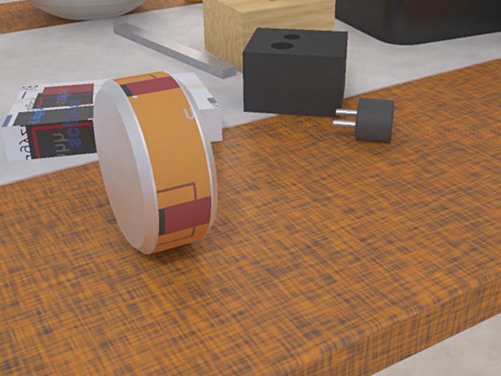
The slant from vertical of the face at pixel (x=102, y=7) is 46 deg.
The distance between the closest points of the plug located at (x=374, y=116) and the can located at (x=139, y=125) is 12.6 cm.
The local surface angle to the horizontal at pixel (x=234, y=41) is 90 deg.
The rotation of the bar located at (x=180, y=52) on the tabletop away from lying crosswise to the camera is 50 deg.
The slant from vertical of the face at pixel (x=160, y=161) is 28 deg.
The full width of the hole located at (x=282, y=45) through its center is 1.6 cm.
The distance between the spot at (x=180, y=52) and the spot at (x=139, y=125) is 30.9 cm.
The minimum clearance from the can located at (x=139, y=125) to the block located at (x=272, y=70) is 12.6 cm.
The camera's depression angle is 29 deg.
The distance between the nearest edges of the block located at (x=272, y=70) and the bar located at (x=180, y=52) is 2.5 cm.
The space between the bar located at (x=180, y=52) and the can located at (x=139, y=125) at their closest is 18.9 cm.
